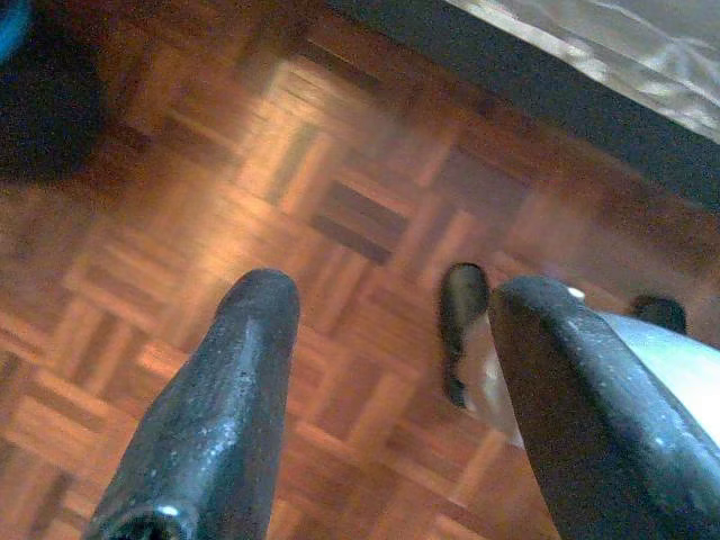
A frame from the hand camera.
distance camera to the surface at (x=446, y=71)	61.8 centimeters
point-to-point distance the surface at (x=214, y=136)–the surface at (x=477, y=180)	36.8 centimeters
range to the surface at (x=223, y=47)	61.6 centimeters
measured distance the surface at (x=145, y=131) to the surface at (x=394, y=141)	34.2 centimeters
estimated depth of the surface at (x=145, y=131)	62.2 centimeters
